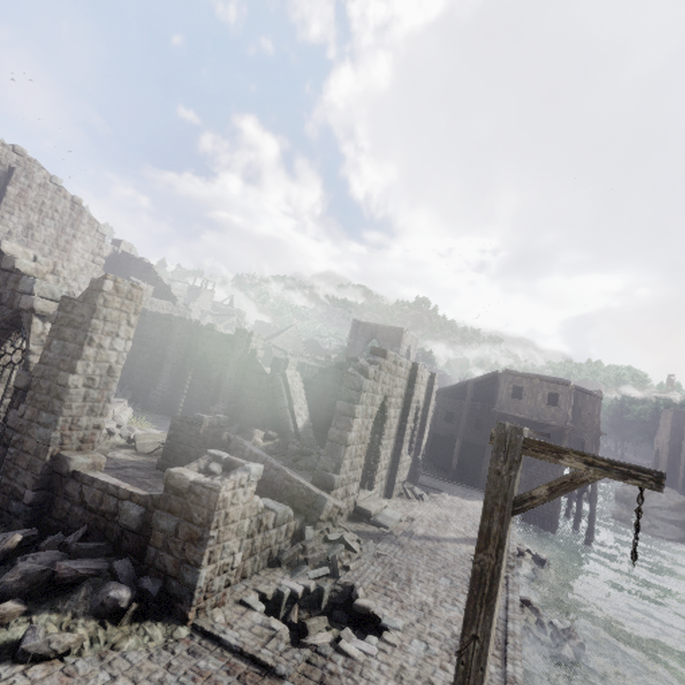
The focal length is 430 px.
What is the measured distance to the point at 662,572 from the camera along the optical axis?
1097 inches

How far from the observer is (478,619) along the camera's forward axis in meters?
4.53

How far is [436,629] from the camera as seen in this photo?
10.2 metres

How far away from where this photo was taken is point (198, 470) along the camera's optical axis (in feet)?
30.5

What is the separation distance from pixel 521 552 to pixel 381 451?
29.9 ft

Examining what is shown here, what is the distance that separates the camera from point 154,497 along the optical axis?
9149 millimetres

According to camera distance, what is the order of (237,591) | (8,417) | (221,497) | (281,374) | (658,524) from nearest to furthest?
(221,497) → (237,591) → (8,417) → (281,374) → (658,524)

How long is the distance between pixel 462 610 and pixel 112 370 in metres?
10.8

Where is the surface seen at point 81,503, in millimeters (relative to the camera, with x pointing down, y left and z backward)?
(3507, 5711, -9815)

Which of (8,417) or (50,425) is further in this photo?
(8,417)

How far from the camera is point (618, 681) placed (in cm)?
1346

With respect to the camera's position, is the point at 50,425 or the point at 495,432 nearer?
the point at 495,432

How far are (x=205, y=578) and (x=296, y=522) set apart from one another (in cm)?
424

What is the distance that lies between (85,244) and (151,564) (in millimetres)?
23310

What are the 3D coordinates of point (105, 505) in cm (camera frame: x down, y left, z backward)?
(345, 505, -957)

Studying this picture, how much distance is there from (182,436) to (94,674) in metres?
8.54

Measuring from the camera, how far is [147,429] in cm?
2110

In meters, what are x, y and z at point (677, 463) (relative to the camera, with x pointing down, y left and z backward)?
(17.02, -47.55, -61.78)

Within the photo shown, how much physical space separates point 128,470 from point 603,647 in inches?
671

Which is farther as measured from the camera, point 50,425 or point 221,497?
point 50,425

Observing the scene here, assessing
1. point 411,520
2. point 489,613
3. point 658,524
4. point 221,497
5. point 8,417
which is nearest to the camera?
point 489,613

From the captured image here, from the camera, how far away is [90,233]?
26021mm

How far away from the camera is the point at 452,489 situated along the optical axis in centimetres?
2768
